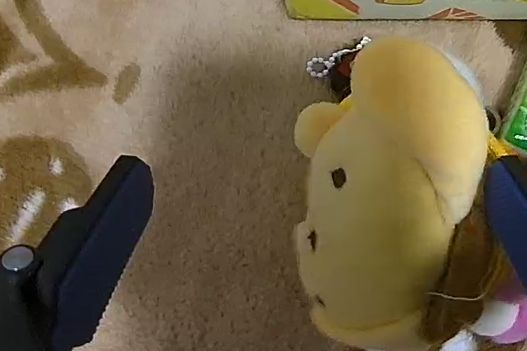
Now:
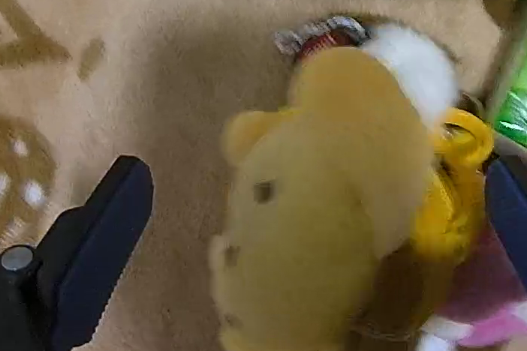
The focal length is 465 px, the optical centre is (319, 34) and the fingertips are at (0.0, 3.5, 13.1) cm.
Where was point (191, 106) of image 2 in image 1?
[225, 126]
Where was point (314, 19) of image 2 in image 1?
[341, 46]
